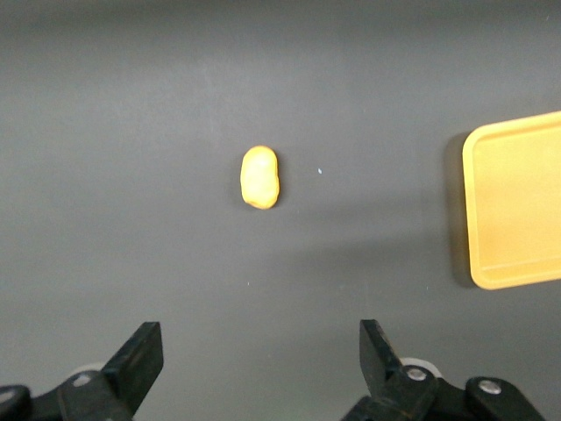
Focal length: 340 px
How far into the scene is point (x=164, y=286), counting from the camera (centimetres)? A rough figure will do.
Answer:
59 centimeters
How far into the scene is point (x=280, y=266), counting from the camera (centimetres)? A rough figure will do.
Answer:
58 centimeters
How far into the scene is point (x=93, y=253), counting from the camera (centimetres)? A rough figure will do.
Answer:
58 centimeters
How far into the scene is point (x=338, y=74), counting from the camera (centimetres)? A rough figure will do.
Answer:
51 centimeters
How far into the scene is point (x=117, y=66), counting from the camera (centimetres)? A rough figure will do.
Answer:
52 centimeters
